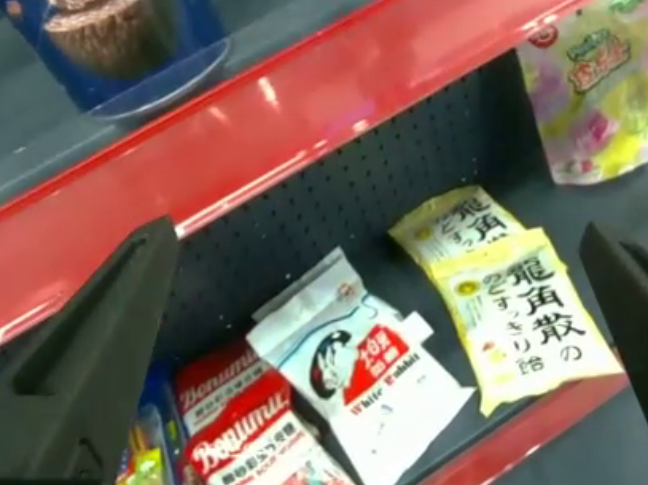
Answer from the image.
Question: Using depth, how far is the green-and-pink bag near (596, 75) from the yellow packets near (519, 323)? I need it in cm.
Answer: Approximately 29.9 cm.

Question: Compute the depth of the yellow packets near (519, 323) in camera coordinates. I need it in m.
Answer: The yellow packets near (519, 323) sits about 0.518 m away.

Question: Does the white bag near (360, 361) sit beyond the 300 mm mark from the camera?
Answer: yes

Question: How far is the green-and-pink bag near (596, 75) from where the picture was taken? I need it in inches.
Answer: The depth is 23.0 in.

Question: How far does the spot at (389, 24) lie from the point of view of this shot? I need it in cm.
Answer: Estimated at 19.2 cm.

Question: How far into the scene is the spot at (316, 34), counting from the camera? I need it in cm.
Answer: Its depth is about 18.7 cm.

